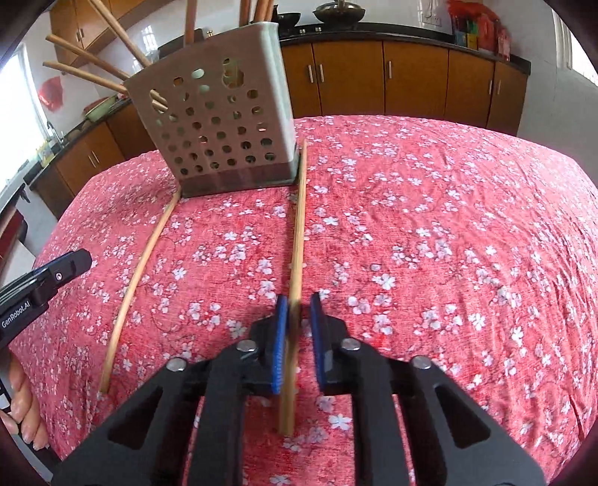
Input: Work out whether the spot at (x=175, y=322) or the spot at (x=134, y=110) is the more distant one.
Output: the spot at (x=134, y=110)
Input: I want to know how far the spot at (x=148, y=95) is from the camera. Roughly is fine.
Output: Depth: 13 centimetres.
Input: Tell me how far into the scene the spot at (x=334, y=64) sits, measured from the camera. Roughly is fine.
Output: 95 centimetres, roughly.
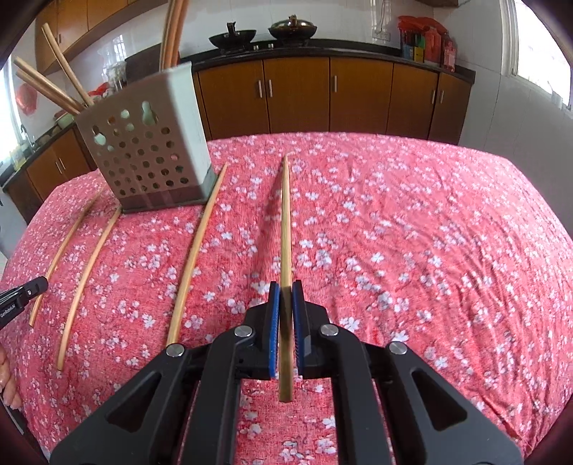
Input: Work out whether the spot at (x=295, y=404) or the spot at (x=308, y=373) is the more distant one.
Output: the spot at (x=295, y=404)
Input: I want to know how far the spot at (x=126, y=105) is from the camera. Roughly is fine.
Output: Depth: 13 centimetres.
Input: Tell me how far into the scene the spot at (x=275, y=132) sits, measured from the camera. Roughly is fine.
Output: 131 centimetres, roughly.
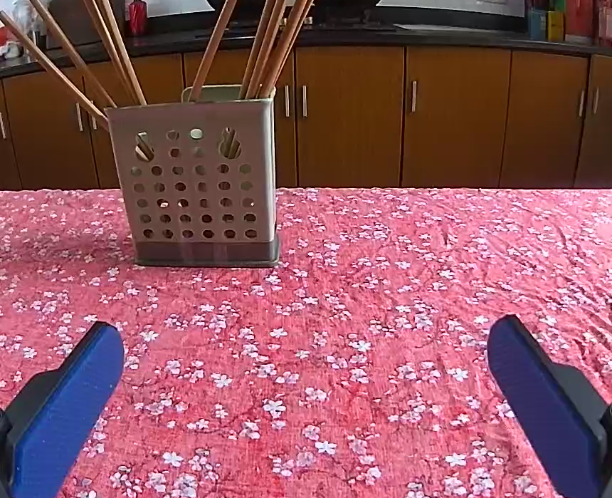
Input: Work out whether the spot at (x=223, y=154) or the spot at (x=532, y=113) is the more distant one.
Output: the spot at (x=532, y=113)
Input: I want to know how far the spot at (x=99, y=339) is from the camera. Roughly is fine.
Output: Depth: 10 centimetres.
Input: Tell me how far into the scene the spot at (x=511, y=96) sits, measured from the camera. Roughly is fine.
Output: 145 centimetres, roughly.
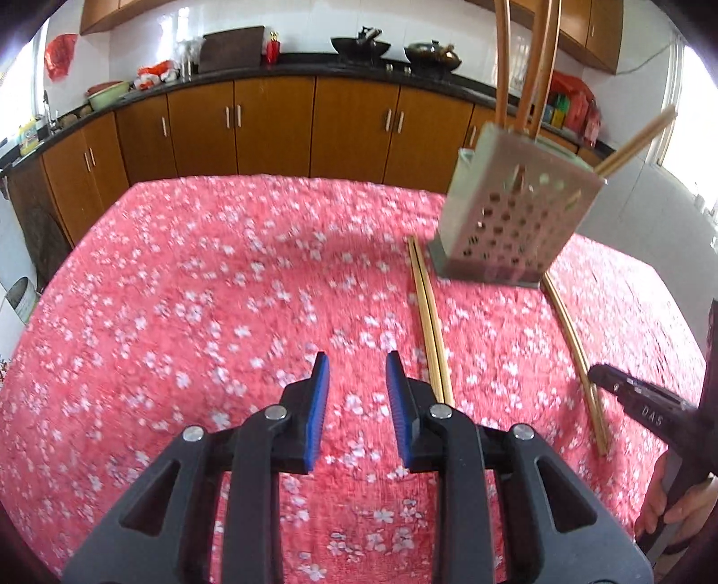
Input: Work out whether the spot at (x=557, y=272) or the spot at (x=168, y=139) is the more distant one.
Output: the spot at (x=168, y=139)
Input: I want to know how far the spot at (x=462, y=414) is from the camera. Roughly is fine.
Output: Depth: 7 centimetres.
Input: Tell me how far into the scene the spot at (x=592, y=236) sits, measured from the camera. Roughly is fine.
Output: 145 centimetres, roughly.
